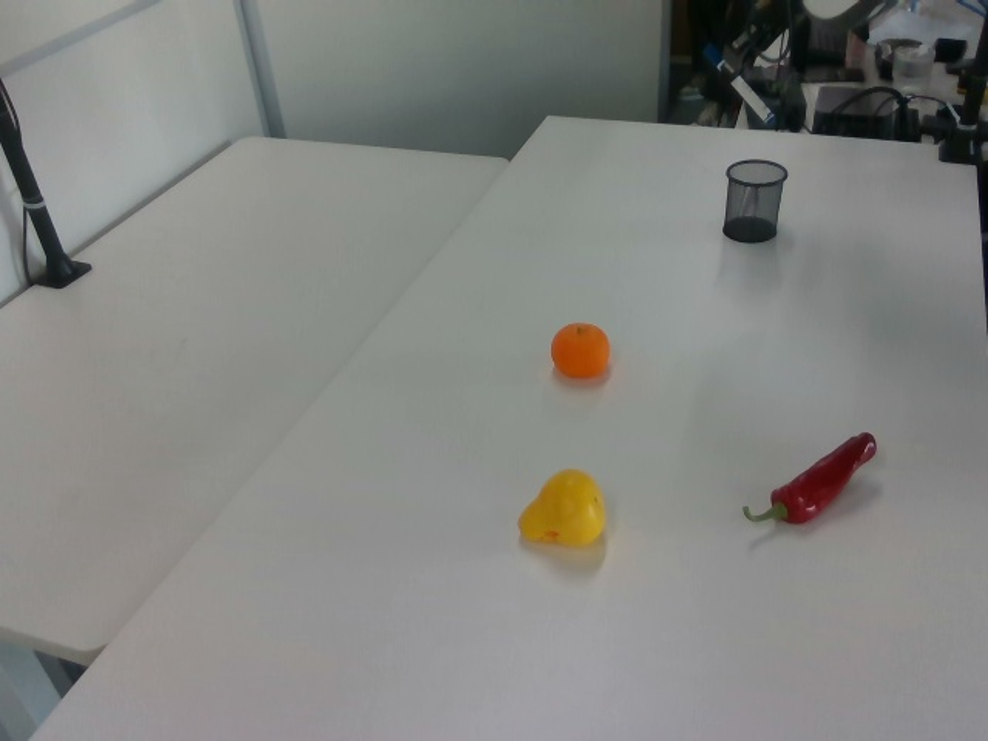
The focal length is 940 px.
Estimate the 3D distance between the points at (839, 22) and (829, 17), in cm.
1.2
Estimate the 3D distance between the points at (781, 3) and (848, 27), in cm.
16.7
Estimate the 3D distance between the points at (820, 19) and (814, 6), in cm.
1.7
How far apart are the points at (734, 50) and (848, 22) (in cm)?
22.4
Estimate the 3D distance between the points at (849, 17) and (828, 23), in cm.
3.0
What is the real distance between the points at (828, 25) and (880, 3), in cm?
6.6
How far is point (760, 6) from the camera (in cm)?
121.8
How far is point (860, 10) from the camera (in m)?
1.024
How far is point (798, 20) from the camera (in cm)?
121.9
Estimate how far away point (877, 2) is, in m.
1.010
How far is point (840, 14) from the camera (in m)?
1.037
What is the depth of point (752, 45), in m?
1.269
